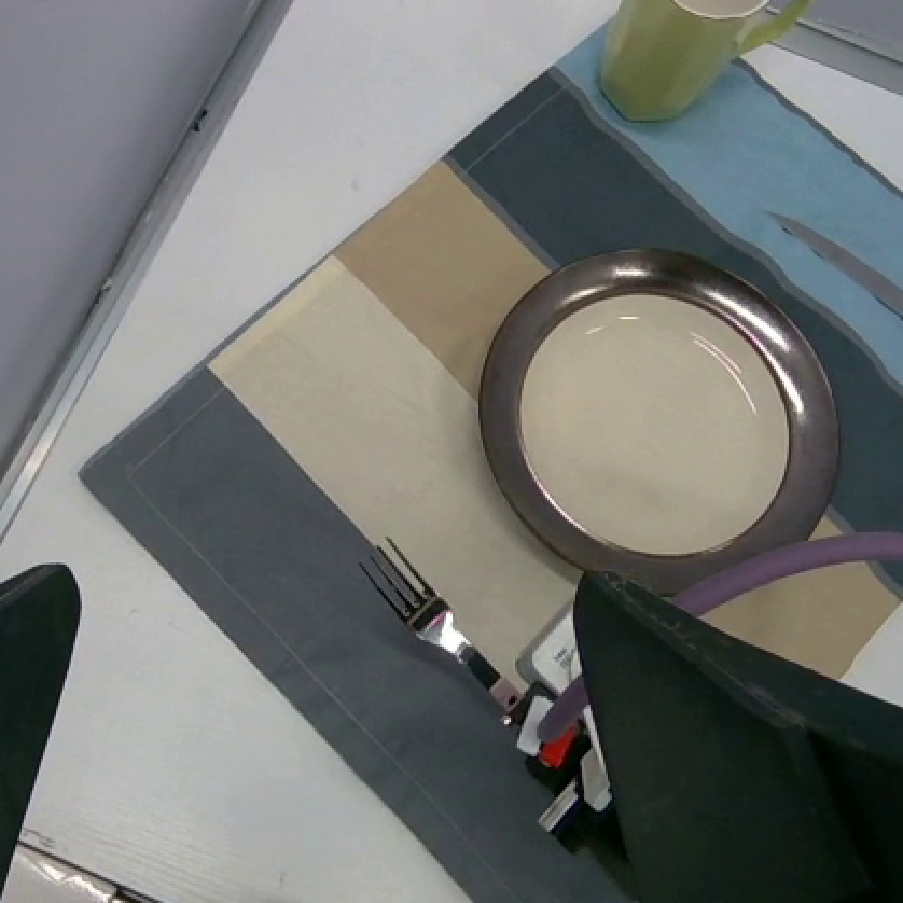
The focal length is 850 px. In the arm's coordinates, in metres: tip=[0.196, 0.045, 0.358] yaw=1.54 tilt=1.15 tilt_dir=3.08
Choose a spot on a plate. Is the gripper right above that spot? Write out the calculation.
Plate: pixel (656, 401)
Going straight down, the gripper lands at: (307, 677)
Offset right in the picture ≈ 0.214 m
Offset up in the picture ≈ 0.169 m
Picture right, in the arm's axes = (cos(yaw), sin(yaw)) = (cos(1.54), sin(1.54)) = (0.031, 1.000)
Picture up, in the arm's axes = (-sin(yaw), cos(yaw)) = (-1.000, 0.031)
Move = offset right × picture right + offset up × picture up = 0.214 × (0.031, 1.000) + 0.169 × (-1.000, 0.031) = (-0.162, 0.219) m
New position = tip + move = (0.196, 0.045) + (-0.162, 0.219) = (0.034, 0.264) m
Length of the move = √((-0.162)² + 0.219²) = 0.272 m
Lined up (within 0.02 m)? 0.272 ≥ 0.02, so no
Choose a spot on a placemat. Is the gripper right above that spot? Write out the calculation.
Placemat: pixel (320, 438)
Going straight down, the gripper lands at: (307, 677)
Offset right in the picture ≈ 0.005 m
Offset up in the picture ≈ 0.142 m
Picture right, in the arm's axes = (cos(yaw), sin(yaw)) = (cos(1.54), sin(1.54)) = (0.031, 1.000)
Picture up, in the arm's axes = (-sin(yaw), cos(yaw)) = (-1.000, 0.031)
Move = offset right × picture right + offset up × picture up = 0.005 × (0.031, 1.000) + 0.142 × (-1.000, 0.031) = (-0.142, 0.009) m
New position = tip + move = (0.196, 0.045) + (-0.142, 0.009) = (0.054, 0.054) m
Length of the move = √((-0.142)² + 0.009²) = 0.142 m
Lined up (within 0.02 m)? 0.142 ≥ 0.02, so no
